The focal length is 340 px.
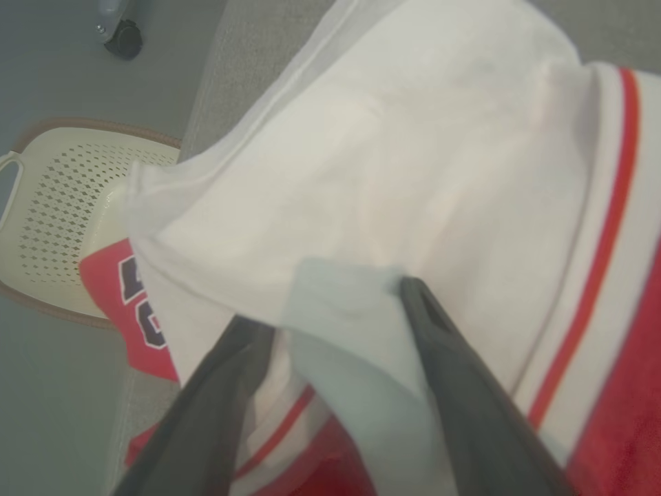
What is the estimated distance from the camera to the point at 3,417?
56.9cm

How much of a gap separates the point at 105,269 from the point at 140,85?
23.94 inches

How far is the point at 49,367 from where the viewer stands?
0.57 m

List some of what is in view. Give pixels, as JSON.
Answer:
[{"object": "cream perforated basket", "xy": [57, 200]}]

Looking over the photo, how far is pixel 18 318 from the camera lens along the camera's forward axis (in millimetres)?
594

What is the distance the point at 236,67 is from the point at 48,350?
626 millimetres

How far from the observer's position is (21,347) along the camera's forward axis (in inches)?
22.98

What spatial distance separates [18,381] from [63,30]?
2.185 feet

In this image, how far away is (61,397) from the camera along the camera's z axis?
55.7 cm

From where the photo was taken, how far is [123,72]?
0.60 meters

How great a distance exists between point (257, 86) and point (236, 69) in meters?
0.02

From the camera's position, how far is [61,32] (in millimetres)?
665

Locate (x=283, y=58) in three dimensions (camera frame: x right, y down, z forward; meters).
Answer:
(-0.027, -0.108, 0.191)

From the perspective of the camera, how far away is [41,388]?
56.3 centimetres

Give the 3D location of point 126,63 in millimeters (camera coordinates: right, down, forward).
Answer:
(-359, -325, 592)
